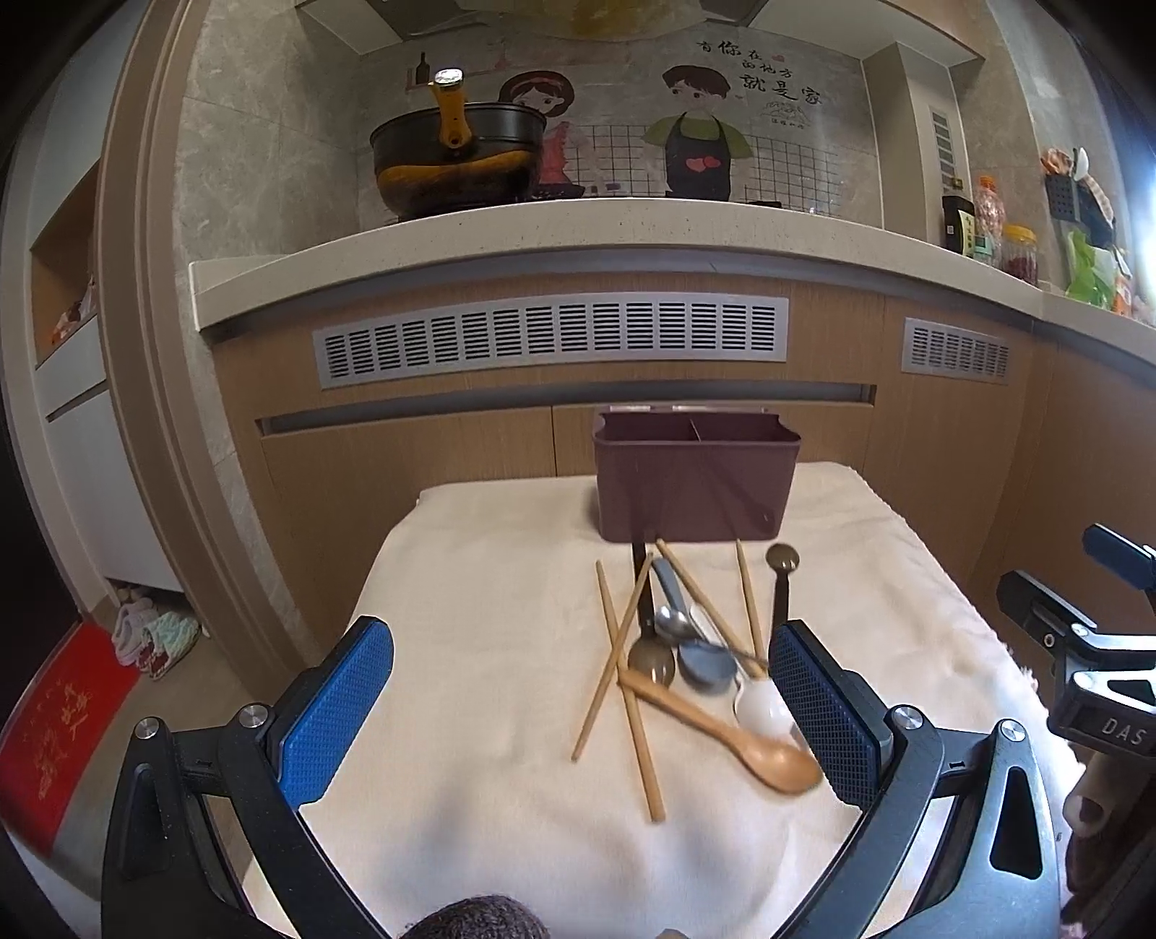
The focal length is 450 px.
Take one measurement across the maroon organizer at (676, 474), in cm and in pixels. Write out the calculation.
Actual span ≈ 13.0 cm
Edge pixels: (696, 410), (698, 541)
Apparent span = √((698 - 696)² + (541 - 410)²) = 131 px
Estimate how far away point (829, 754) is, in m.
0.070
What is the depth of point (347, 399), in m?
0.515
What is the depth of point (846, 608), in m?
0.309
